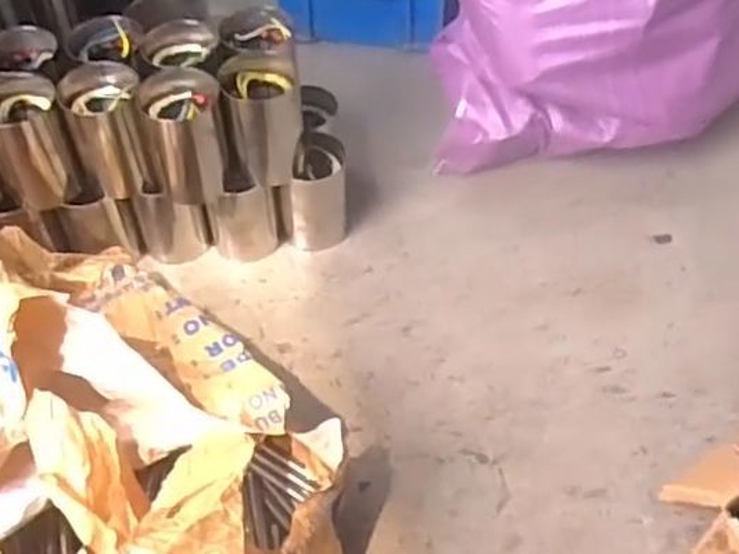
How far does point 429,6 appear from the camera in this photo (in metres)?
1.32

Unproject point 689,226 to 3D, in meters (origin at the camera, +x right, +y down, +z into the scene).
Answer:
(0.427, -0.067, 1.150)

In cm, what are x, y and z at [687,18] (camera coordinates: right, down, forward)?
(38.3, -31.2, 104.0)

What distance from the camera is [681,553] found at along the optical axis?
2.861ft

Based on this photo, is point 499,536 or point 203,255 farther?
point 203,255

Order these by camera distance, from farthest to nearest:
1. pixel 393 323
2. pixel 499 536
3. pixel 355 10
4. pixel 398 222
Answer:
1. pixel 355 10
2. pixel 398 222
3. pixel 393 323
4. pixel 499 536

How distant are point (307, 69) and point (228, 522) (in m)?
0.87

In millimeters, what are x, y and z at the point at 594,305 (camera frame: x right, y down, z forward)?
(282, 36, 1080)

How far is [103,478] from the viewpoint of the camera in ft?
2.38

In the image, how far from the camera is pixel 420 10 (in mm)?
1326

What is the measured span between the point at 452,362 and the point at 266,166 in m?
0.32

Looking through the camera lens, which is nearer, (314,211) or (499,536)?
(499,536)

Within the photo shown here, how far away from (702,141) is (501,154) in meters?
0.32

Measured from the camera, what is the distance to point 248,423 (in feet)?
2.58

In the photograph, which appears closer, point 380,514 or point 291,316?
point 380,514

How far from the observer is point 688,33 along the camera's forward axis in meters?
1.05

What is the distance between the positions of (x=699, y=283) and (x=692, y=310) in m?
0.04

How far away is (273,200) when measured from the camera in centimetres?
106.8

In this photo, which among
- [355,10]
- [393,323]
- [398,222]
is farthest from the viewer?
[355,10]

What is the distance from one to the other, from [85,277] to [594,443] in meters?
0.59

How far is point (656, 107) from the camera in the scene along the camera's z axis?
1.10 m

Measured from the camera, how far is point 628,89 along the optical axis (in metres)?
1.08

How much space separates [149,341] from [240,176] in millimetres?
253
